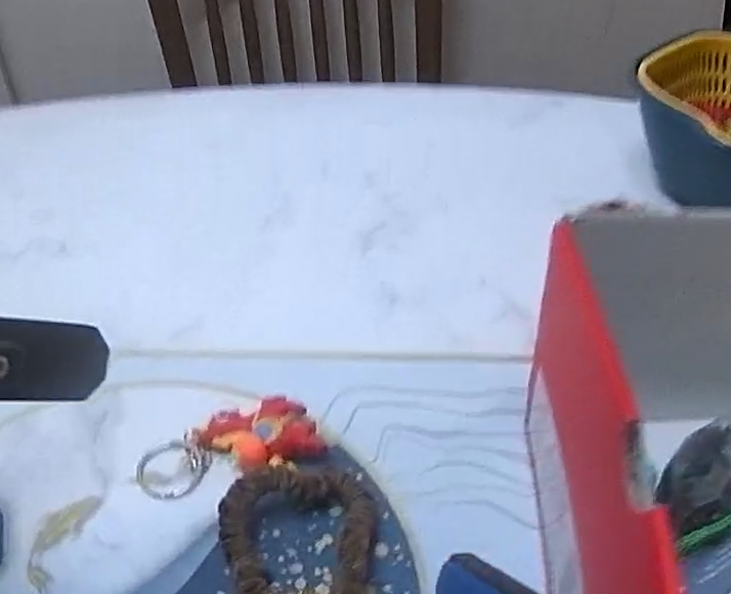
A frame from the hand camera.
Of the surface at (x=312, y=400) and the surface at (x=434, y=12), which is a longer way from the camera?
the surface at (x=434, y=12)
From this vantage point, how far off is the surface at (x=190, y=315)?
396 millimetres
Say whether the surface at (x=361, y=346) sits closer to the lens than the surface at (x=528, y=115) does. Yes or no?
yes
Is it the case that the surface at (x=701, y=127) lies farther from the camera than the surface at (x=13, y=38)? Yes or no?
no
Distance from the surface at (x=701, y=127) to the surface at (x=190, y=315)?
302 millimetres
